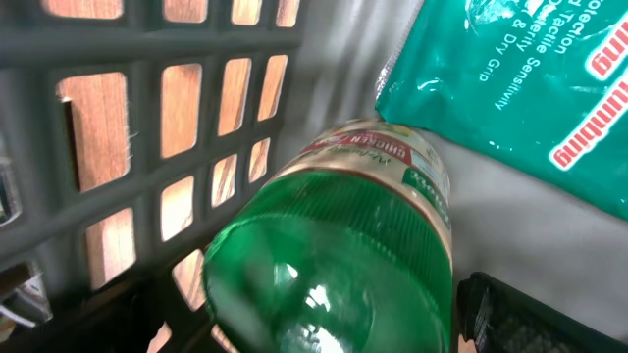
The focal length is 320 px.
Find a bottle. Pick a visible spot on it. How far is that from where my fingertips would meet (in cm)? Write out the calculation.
Where the fingertips would meet: pixel (311, 289), depth ≈ 9.5 cm
Bottle: pixel (328, 266), depth ≈ 7.1 cm
Ahead = object depth - fingertip depth = 7.1 - 9.5 = -2.4 cm
Right of the fingertips ≈ 0.4 cm
Down from the fingertips ≈ -1.4 cm
Total distance = sqrt(ahead^2 + right^2 + down^2) = sqrt((-2.4)^2 + 0.4^2 + (-1.4)^2) = 2.8 cm
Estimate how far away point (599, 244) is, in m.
0.125
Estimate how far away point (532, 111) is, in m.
0.102
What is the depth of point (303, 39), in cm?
13.2
